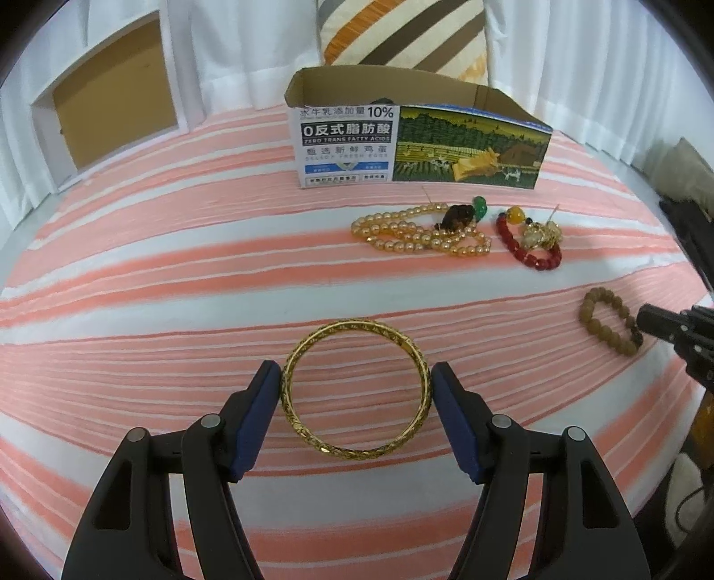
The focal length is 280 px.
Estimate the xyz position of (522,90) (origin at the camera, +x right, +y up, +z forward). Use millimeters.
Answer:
(424, 517, 450)

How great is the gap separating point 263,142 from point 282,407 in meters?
0.343

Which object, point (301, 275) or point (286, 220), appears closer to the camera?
point (301, 275)

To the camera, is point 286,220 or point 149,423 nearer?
point 149,423

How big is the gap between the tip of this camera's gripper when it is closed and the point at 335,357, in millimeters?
13

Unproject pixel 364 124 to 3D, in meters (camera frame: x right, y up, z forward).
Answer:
(0.008, 0.141, 0.196)

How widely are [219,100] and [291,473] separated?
0.682m

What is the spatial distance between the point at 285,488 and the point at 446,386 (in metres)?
0.082

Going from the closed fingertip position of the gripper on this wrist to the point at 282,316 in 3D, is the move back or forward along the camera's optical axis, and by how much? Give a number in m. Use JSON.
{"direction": "forward", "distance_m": 0.023}

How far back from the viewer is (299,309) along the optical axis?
0.157 meters

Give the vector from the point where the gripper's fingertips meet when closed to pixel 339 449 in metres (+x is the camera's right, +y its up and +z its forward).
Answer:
(-0.006, -0.030, -0.028)

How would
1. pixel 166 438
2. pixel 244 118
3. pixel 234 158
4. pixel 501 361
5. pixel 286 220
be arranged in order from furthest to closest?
pixel 244 118 → pixel 234 158 → pixel 286 220 → pixel 501 361 → pixel 166 438

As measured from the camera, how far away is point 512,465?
53 millimetres

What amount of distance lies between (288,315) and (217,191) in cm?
18.0

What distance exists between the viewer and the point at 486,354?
0.139m

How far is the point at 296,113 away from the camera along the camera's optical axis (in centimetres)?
18.1

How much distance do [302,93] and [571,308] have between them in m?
0.402

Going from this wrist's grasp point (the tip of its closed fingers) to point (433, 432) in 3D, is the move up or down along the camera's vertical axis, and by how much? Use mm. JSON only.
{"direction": "down", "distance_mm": 29}

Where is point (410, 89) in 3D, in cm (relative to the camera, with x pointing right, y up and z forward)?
(8.3, 30.5, 31.9)

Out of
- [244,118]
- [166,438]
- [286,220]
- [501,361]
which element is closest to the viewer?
[166,438]

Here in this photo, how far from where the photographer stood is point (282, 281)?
0.169 metres

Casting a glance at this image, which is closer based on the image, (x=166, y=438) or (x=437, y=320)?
(x=166, y=438)

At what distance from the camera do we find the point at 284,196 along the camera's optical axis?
0.231 metres

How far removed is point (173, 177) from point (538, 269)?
1.356ft

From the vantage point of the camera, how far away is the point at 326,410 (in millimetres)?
121

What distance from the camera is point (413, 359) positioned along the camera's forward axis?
125 millimetres

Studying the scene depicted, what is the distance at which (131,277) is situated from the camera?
0.561ft
